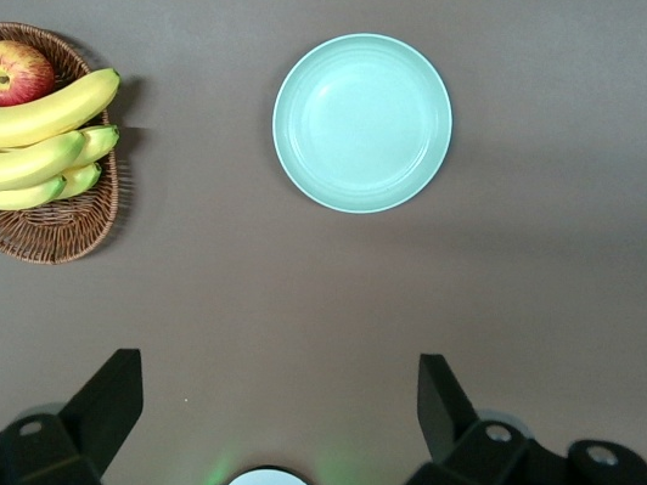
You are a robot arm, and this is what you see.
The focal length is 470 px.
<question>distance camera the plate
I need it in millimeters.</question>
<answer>548 millimetres</answer>
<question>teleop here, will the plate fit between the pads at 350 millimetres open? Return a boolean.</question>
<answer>true</answer>
